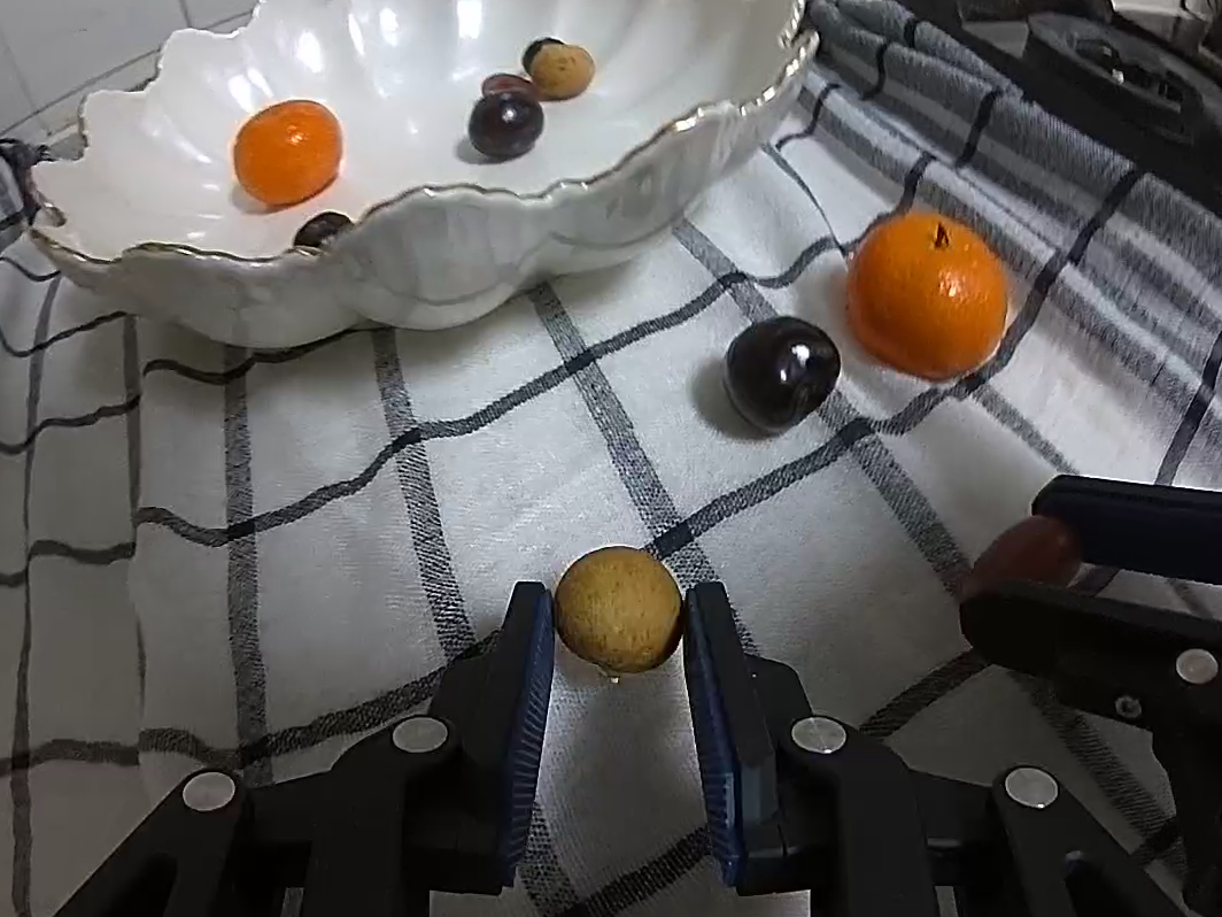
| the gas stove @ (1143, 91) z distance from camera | 0.219 m. |
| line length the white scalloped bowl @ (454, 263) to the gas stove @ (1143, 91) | 0.296 m. |
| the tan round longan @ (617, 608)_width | 0.021 m. |
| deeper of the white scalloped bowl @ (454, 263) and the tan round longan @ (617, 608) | The white scalloped bowl. |
